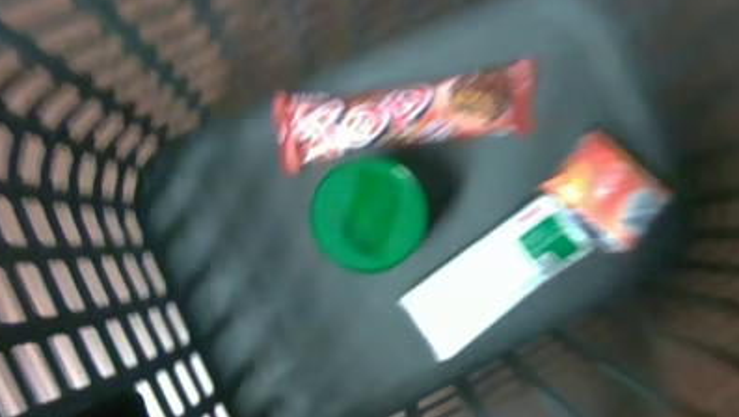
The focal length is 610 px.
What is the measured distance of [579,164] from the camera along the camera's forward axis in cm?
41.3

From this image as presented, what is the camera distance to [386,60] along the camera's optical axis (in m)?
0.436

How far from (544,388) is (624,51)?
0.245 meters

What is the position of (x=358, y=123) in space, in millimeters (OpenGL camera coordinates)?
(-6, 58, -424)

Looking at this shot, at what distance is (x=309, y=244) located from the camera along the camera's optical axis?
433mm

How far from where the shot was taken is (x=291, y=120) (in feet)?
1.402

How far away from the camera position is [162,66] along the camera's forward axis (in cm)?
33.0

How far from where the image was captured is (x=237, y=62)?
0.360 m

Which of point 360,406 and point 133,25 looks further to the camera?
point 360,406

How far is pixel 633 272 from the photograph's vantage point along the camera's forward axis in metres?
0.410

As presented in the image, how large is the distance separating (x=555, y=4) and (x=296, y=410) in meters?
0.345

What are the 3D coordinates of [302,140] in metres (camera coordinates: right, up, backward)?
(-0.044, 0.046, -0.425)

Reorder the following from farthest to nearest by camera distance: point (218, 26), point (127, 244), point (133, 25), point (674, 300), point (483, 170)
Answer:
point (483, 170), point (127, 244), point (674, 300), point (218, 26), point (133, 25)

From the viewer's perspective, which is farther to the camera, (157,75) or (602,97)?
(602,97)

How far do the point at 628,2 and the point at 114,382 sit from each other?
37.3 centimetres

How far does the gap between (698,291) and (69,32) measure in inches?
13.74

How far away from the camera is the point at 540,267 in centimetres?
40.4

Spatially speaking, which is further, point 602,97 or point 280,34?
point 602,97

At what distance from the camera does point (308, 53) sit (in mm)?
388

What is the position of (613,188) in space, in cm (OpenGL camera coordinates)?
(17.0, 1.4, -40.3)

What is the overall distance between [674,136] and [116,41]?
347 millimetres

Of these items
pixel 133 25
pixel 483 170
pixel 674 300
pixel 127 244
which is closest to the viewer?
pixel 133 25

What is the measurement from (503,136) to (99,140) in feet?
0.850
